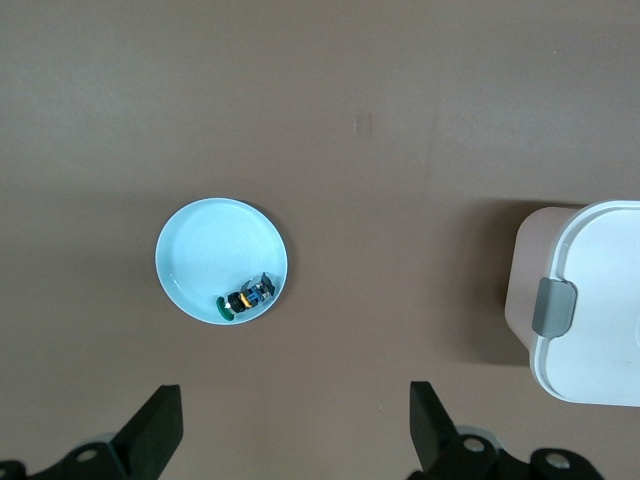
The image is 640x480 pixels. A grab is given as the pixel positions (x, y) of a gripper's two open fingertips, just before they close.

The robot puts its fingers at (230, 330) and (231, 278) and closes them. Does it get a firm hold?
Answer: Yes

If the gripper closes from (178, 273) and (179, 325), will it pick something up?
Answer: No

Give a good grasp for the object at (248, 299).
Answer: [[241, 277], [276, 308]]

